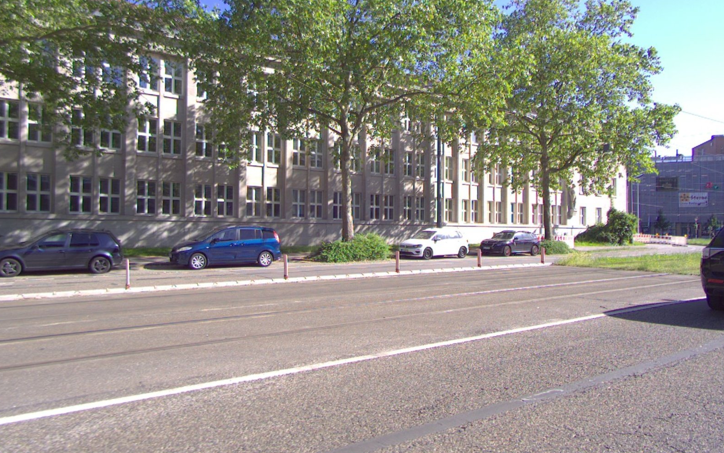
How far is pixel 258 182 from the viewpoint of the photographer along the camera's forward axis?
29712 millimetres

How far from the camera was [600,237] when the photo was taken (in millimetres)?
45183

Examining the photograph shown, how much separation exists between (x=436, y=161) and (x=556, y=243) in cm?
975

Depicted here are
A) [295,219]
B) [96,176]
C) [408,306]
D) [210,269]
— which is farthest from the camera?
[295,219]

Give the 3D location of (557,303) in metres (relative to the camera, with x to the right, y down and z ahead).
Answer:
(3.94, 1.49, 9.35)

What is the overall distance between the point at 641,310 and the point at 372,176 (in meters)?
27.4

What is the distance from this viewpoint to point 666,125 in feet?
98.7

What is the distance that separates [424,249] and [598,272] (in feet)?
30.4

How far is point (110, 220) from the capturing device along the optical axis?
79.8 ft

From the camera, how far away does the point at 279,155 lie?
3060 cm

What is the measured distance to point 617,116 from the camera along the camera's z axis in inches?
1118

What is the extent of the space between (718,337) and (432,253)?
1756 cm

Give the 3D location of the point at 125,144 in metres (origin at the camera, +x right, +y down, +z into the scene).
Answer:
(-13.29, -4.41, 24.83)

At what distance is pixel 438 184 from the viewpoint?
39.2 m

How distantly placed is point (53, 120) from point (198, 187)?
12875 millimetres

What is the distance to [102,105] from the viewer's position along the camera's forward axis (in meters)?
17.6

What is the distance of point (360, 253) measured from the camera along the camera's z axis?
71.2 ft

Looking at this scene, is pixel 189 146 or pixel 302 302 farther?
pixel 189 146

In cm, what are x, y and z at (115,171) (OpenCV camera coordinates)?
(-1389, -297, 2481)

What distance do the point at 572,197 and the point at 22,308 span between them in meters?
51.2

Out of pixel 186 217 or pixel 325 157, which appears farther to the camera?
pixel 325 157

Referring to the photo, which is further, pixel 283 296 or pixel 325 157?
pixel 325 157

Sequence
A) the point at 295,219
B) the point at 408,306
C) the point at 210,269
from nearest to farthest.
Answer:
the point at 408,306 → the point at 210,269 → the point at 295,219
